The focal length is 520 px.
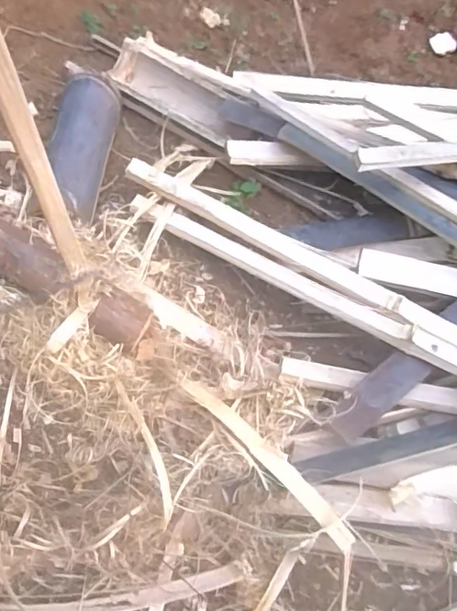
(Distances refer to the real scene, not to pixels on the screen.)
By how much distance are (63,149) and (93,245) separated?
14.0 cm

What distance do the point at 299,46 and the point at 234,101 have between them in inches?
8.61

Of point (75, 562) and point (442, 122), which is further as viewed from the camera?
point (442, 122)

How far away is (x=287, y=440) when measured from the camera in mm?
648

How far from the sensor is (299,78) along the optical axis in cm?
93.0

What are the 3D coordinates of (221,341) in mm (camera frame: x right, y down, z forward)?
(-20, 52, 699)

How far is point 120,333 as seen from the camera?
2.118 feet

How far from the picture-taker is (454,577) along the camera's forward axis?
2.186ft

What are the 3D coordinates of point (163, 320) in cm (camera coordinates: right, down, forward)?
(-9.8, 2.4, 69.9)

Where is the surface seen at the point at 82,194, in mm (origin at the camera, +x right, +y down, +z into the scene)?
(-213, -152, 704)

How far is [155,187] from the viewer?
0.742 m

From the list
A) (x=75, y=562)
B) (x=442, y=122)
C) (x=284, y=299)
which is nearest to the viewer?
(x=75, y=562)

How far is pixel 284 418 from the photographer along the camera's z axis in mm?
656

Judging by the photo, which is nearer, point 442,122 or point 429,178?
point 429,178

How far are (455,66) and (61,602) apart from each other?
108.8 centimetres

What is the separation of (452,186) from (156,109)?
0.441m

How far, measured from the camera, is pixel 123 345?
25.70 inches

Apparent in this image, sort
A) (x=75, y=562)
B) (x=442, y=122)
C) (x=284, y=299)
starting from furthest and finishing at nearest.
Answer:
(x=442, y=122) > (x=284, y=299) > (x=75, y=562)

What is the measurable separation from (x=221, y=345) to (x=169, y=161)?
0.313m

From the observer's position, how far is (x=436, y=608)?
2.117 ft

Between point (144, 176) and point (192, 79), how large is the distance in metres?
0.213

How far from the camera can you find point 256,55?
949 millimetres

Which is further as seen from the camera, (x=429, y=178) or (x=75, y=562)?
(x=429, y=178)
